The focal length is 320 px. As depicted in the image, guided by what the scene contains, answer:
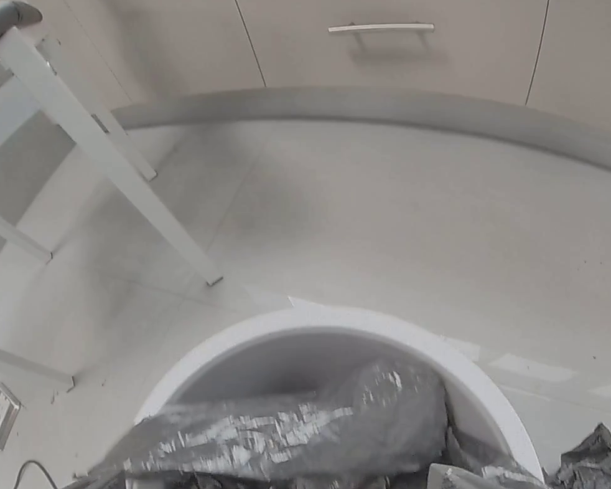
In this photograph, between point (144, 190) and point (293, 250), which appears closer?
point (144, 190)

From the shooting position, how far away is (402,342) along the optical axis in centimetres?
16.0

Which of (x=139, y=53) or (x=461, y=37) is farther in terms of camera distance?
(x=139, y=53)

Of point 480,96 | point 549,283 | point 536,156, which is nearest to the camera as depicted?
point 549,283

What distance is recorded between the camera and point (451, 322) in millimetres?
398

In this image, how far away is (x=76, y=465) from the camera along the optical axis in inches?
13.81

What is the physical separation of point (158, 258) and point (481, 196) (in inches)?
22.65

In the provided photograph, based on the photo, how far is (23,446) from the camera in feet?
1.25

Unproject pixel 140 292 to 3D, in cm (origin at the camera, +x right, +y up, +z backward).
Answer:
(-29.4, -7.8, -52.8)

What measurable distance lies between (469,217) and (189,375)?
1.550 feet

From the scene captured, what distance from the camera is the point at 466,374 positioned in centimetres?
14.3

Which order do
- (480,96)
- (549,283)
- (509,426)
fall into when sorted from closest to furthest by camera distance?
(509,426)
(549,283)
(480,96)

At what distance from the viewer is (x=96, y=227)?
2.206ft

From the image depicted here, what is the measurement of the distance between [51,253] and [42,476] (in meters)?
0.52

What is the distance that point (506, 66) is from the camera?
16.62 inches

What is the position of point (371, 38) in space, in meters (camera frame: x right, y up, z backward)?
(0.105, 0.321, -0.471)

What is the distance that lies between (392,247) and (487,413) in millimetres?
360

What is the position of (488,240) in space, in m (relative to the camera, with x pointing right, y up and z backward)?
(0.275, 0.014, -0.458)

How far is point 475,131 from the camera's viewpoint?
0.59m

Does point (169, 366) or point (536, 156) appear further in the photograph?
point (536, 156)

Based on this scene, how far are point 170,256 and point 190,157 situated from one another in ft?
0.93

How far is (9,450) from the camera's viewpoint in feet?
1.24

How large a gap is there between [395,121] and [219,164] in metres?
0.38
